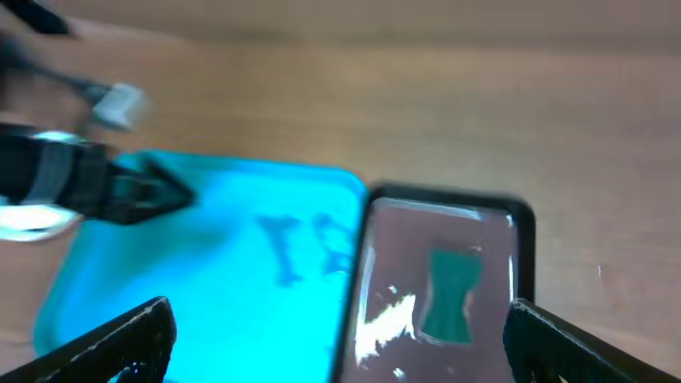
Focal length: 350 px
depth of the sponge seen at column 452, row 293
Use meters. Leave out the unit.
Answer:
0.372
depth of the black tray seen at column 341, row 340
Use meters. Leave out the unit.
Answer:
0.387
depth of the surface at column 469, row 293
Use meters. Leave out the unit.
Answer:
0.376
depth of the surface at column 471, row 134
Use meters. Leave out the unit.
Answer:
0.460
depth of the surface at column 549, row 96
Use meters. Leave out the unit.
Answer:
0.460
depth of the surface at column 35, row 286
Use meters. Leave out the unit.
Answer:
0.496
